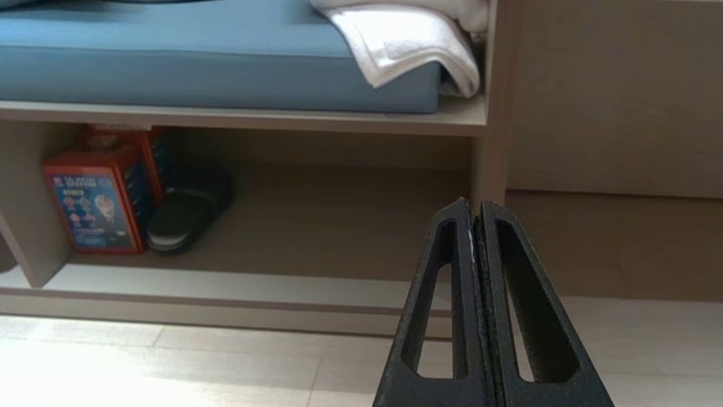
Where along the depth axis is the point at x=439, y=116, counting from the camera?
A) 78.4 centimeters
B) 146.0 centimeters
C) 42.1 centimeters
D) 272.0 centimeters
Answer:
A) 78.4 centimeters
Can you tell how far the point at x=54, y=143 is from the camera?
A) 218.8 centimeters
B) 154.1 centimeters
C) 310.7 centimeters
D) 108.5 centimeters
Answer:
D) 108.5 centimeters
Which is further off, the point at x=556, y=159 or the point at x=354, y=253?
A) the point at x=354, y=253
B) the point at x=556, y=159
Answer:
B) the point at x=556, y=159
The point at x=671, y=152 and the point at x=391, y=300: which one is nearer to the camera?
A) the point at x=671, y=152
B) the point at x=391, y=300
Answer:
B) the point at x=391, y=300
